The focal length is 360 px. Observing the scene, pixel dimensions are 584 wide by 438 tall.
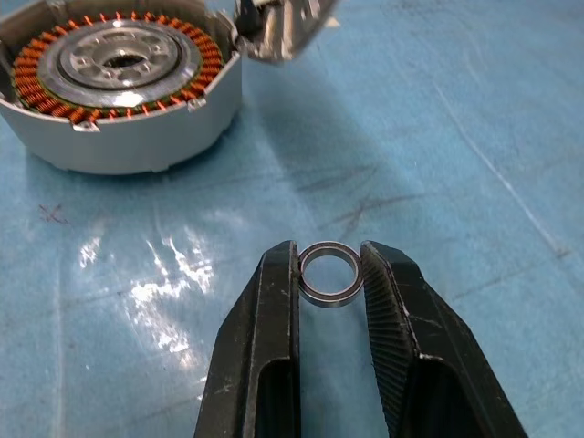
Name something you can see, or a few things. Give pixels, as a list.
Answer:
- small plain silver ring (328, 275)

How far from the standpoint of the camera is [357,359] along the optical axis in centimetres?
10.9

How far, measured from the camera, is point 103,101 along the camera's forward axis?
0.128 m

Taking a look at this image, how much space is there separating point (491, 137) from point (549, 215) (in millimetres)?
47

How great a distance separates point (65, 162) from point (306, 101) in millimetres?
109

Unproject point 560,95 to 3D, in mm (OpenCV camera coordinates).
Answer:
(155, -71, 203)

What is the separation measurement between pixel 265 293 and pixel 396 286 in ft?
0.090

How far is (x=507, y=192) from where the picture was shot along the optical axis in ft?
0.517

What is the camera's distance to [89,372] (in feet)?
0.339

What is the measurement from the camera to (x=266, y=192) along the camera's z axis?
0.477 ft

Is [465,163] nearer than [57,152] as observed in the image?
No

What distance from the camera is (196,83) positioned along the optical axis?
0.456 feet

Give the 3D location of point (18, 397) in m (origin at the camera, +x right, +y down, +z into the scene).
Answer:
(-0.074, 0.048, 0.098)

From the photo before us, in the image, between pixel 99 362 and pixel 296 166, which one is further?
pixel 296 166

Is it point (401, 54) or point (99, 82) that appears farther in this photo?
point (401, 54)

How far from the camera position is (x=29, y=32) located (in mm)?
145

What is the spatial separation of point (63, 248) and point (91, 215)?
0.015 m

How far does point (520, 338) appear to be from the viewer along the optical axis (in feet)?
0.392
